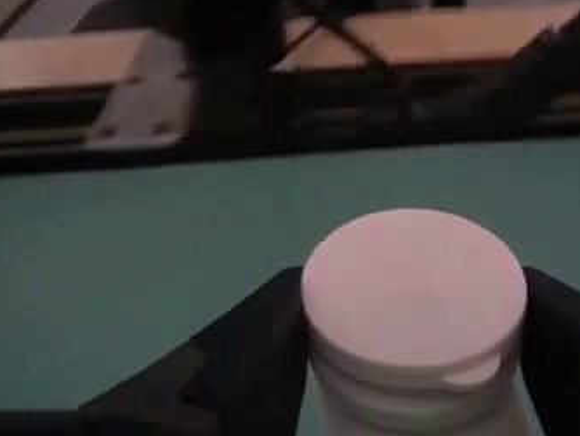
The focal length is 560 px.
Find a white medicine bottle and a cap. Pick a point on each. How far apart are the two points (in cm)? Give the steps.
White medicine bottle: pixel (412, 336), depth: about 8.5 cm
Cap: pixel (408, 400), depth: about 8.6 cm
Offset in the image plane: about 1.0 cm
Depth offset = 8.6 - 8.5 = 0.1 cm
Total distance = sqrt(offset in the image plane^2 + depth offset^2) = sqrt(1.0^2 + 0.1^2) = 1.0 cm
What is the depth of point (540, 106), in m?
0.293
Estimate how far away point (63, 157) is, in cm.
31.2
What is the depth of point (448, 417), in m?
0.087
